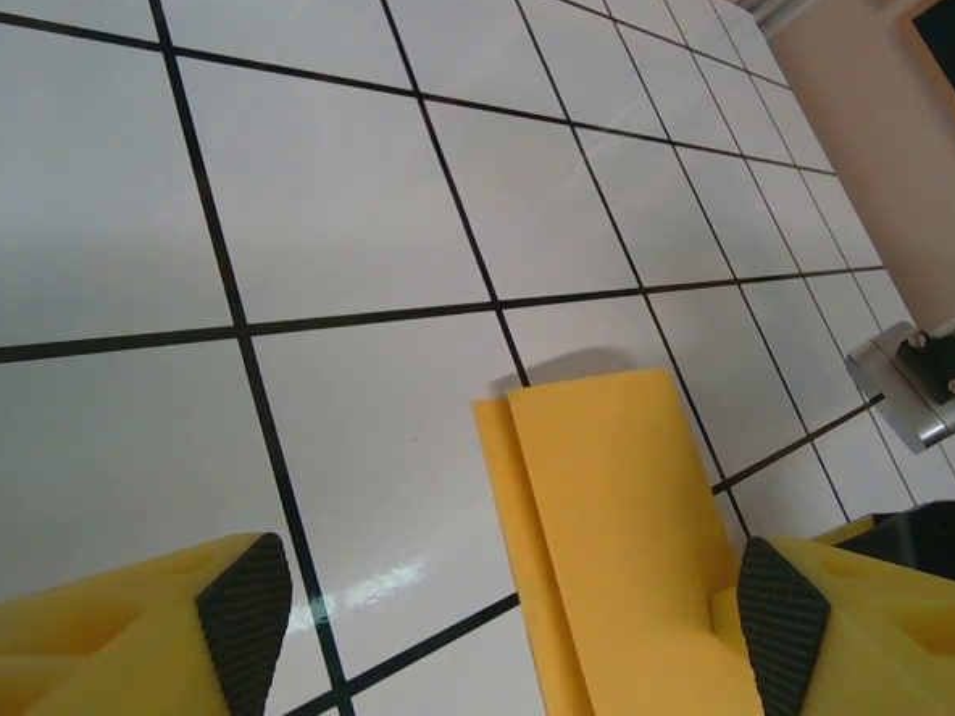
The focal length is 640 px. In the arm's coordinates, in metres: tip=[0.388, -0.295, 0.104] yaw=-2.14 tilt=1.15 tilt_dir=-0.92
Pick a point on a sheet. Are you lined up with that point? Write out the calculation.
Sheet: pixel (612, 539)
Going straight down, the gripper lands at: (277, 632)
Offset right in the picture ≈ 0.108 m
Offset up in the picture ≈ 0.038 m
Picture right, in the arm's axes = (cos(yaw), sin(yaw)) = (cos(-2.14), sin(-2.14)) = (-0.539, -0.842)
Picture up, in the arm's axes = (-sin(yaw), cos(yaw)) = (0.842, -0.539)
Move = offset right · picture right + offset up · picture up = 0.108 · (-0.539, -0.842) + 0.038 · (0.842, -0.539) = (-0.026, -0.111) m
New position = tip + move = (0.388, -0.295) + (-0.026, -0.111) = (0.362, -0.406) m
Length of the move = √((-0.026)² + (-0.111)²) = 0.114 m
Lined up (within 0.02 m)? 0.114 ≥ 0.02, so no
